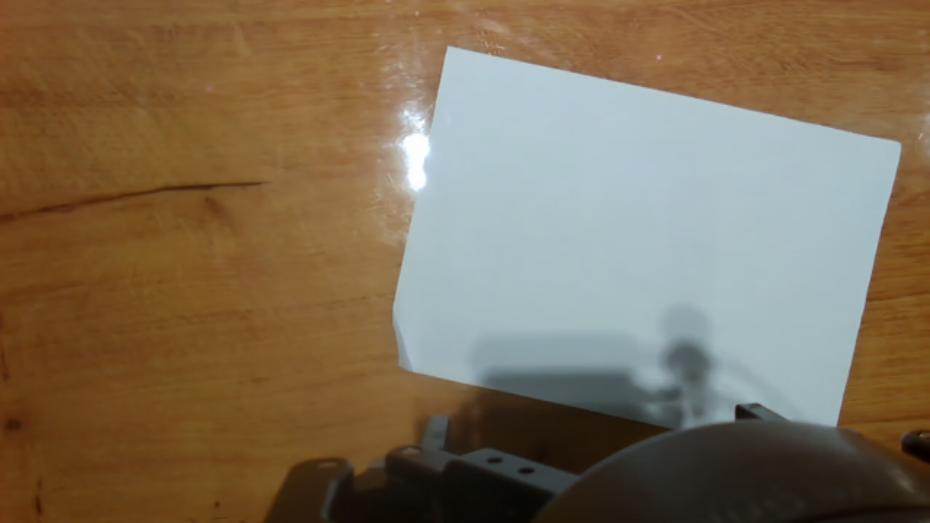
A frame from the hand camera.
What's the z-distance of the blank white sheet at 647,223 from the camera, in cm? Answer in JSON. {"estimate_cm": 42.5}
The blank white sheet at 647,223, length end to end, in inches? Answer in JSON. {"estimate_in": 11.6}
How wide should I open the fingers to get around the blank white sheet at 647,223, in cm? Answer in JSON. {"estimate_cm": 21.0}
